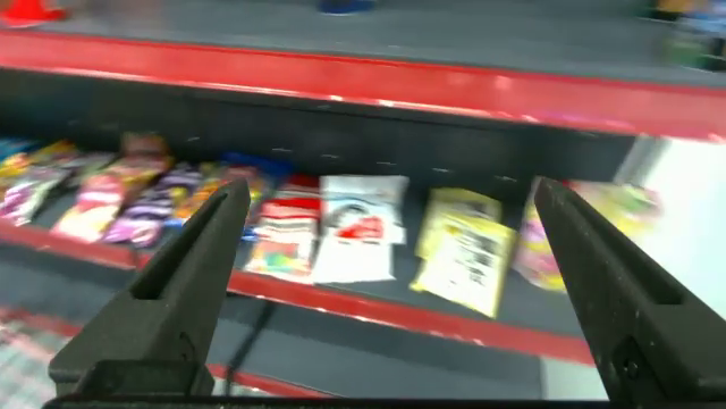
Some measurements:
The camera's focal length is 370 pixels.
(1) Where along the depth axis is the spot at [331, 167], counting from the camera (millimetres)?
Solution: About 857 millimetres from the camera.
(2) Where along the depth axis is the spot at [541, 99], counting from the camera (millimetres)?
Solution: About 318 millimetres from the camera.
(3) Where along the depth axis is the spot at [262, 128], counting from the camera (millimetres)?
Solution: About 827 millimetres from the camera.
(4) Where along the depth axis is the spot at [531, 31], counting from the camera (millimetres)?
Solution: About 383 millimetres from the camera.
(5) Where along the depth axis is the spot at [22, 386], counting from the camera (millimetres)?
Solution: About 1019 millimetres from the camera.
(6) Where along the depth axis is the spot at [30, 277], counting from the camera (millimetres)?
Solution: About 1157 millimetres from the camera.
